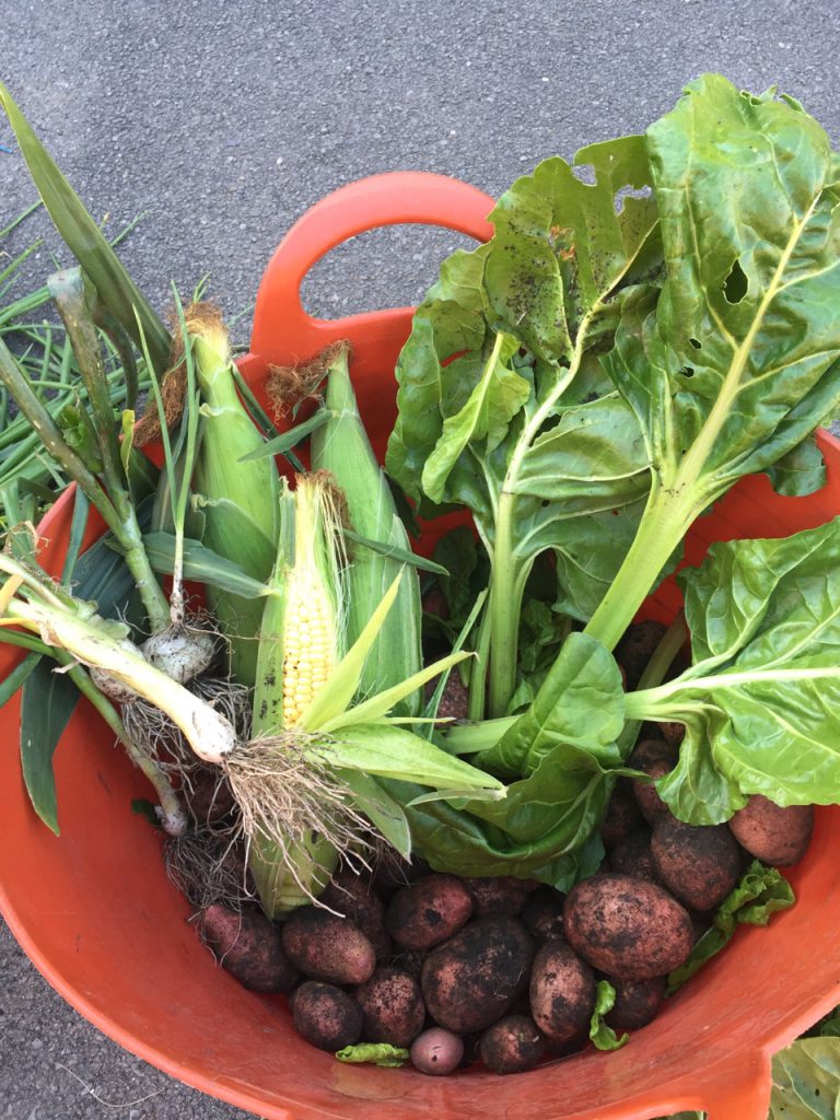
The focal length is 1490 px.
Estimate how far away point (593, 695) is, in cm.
75.5
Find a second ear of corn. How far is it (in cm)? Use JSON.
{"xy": [373, 525], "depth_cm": 84.8}
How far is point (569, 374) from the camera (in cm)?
80.2
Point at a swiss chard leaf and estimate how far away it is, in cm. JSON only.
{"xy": [534, 387], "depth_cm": 83.1}
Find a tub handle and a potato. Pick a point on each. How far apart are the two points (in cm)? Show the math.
Tub handle: at (345, 225), depth ≈ 79.0 cm
Potato: at (627, 926), depth ≈ 77.3 cm
Gap across the image ≈ 39.6 cm
Depth gap = 79.0 - 77.3 = 1.7 cm
Straight-line distance = sqrt(gap across the image^2 + depth gap^2) = sqrt(39.6^2 + 1.7^2) = 39.6 cm
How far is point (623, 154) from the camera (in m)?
0.751
